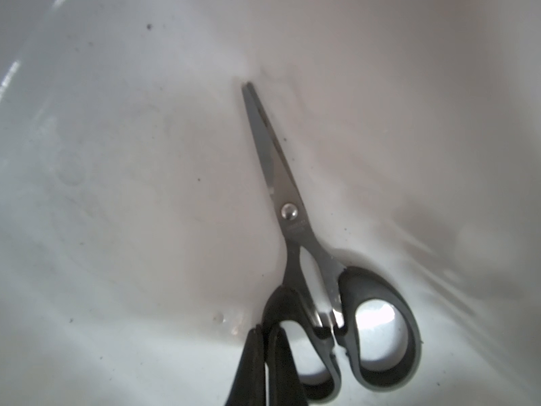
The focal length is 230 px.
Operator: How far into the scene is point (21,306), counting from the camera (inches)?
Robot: Approximately 3.8 in
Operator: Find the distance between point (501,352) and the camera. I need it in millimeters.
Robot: Approximately 85 mm
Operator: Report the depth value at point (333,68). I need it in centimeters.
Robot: Approximately 6.8 cm
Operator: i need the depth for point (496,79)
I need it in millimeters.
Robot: Approximately 66 mm
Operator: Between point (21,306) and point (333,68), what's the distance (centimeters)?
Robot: Approximately 15.3 cm
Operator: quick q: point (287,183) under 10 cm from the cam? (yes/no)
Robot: Yes
